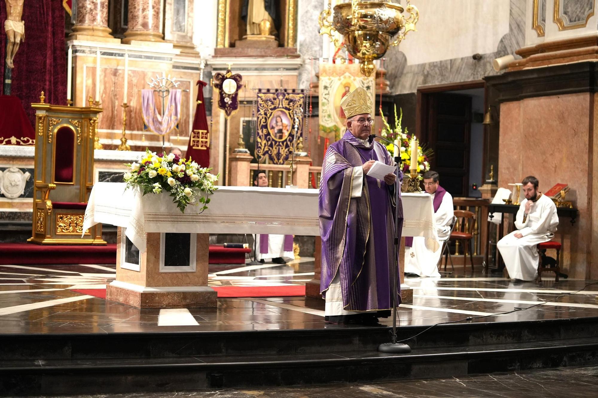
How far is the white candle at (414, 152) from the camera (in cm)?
757.8
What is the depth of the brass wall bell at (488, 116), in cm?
1296.1
